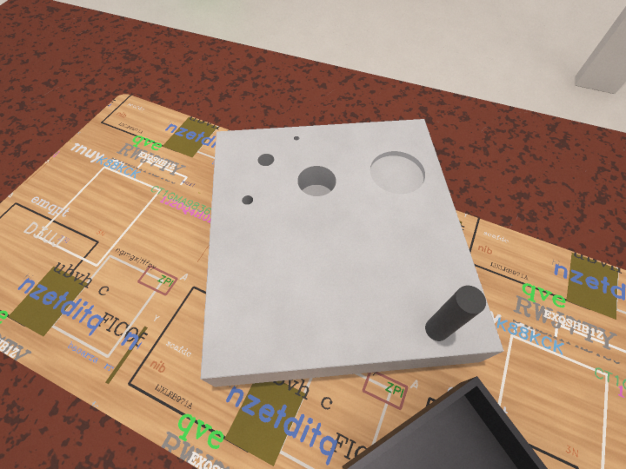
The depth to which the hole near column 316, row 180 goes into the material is 2.6 cm.
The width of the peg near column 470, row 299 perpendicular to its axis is 1.5 cm.
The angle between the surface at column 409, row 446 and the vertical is 90°.
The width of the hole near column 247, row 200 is 0.9 cm.
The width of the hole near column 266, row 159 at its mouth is 1.4 cm.
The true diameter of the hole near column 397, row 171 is 4.6 cm.
